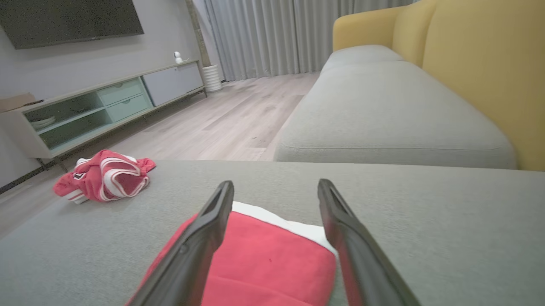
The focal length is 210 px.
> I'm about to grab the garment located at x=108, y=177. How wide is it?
roughly 9.6 cm
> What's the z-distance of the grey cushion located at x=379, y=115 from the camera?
roughly 55.9 cm
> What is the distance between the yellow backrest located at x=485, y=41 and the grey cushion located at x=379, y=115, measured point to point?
roughly 41.2 cm
